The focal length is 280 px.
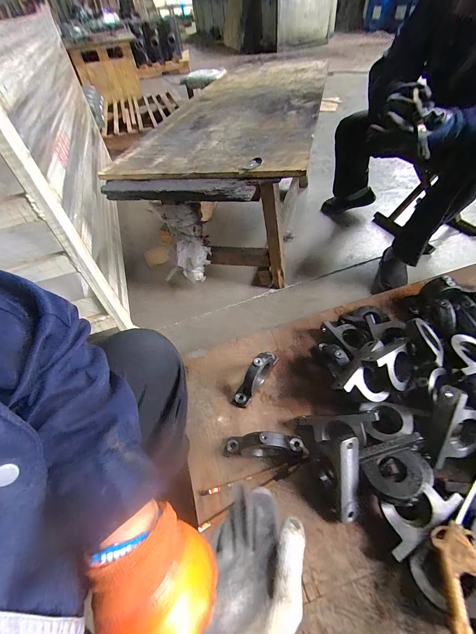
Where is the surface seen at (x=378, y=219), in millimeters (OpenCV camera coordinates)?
(612, -427, 1226)

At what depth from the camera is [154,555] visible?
205 mm

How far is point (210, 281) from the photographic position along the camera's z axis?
1.028m

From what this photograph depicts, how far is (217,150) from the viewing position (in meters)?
0.677

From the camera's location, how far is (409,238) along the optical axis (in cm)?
82.3

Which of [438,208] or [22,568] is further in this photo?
[438,208]

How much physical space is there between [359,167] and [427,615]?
3.919 feet

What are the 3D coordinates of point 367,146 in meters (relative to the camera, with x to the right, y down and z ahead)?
(0.444, -0.586, 0.965)

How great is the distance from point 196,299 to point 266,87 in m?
0.820

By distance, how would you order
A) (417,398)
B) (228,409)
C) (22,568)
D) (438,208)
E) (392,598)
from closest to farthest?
(22,568), (392,598), (417,398), (228,409), (438,208)

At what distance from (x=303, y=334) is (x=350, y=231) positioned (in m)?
0.698

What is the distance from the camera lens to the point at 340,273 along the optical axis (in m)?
1.055

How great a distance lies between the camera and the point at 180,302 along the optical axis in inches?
40.42

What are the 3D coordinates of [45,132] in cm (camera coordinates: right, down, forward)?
(-46.7, -44.7, 68.0)

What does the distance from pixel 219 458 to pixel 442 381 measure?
462 mm

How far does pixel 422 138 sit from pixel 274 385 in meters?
0.617

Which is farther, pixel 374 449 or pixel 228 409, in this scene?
pixel 228 409

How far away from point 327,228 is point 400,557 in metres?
1.112

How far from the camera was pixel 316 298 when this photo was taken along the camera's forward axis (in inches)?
39.47

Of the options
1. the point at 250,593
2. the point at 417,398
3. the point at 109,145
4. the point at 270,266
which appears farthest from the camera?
the point at 109,145

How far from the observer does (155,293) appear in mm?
1123

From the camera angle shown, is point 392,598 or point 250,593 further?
point 392,598

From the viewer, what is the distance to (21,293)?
26.7cm
